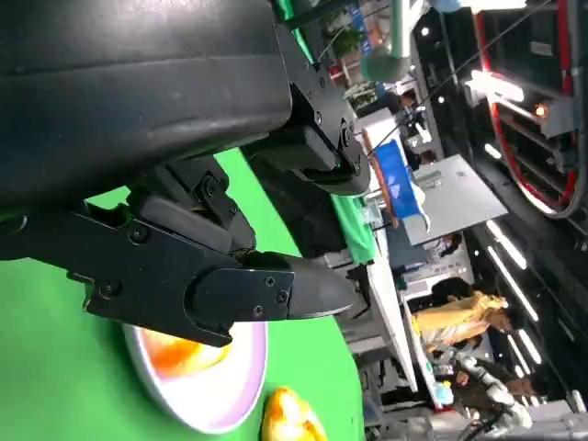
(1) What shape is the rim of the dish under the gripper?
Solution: The dish has a rounded rim.
(2) Which is at less depth: the spot at (302, 199) or the plate at (225, 404)?
Solution: The plate at (225, 404)
(3) Is the spot at (385, 328) farther from the camera than the spot at (537, 212), or is it the other way around?
Solution: The spot at (537, 212)
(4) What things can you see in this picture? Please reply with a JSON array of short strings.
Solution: ["black robot gripper", "green surface", "dish with an orange item in it", "yellow-orange item", "ceiling lights", "shelves and equipment in the background"]
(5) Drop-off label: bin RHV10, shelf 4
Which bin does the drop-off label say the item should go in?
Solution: The item should go in bin RHV10.
(6) Tell me how far into the scene the spot at (529, 186) sits, measured from the camera.
Solution: 504.0 centimeters
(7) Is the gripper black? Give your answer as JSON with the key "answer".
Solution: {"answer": "yes"}
